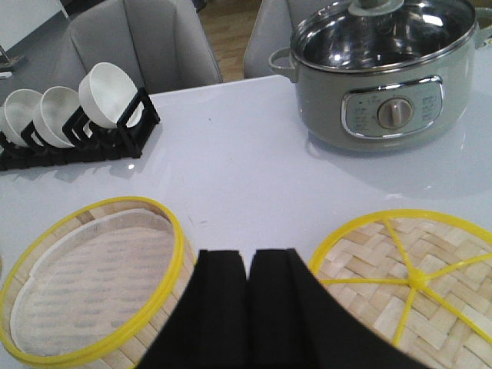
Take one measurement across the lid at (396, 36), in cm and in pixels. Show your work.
Real size: about 23.1 cm
Endpoints: (292, 36), (470, 36)
Size in the image = 470 - 292 = 178 px
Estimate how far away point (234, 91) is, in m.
0.782
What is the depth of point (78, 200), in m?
0.646
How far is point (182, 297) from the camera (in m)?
0.090
